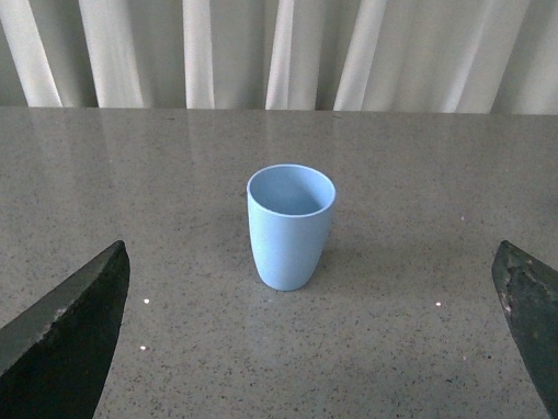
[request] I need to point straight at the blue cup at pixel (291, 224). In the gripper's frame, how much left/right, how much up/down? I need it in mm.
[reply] right: 12, down: 150
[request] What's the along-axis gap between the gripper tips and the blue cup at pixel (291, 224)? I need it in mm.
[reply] 207
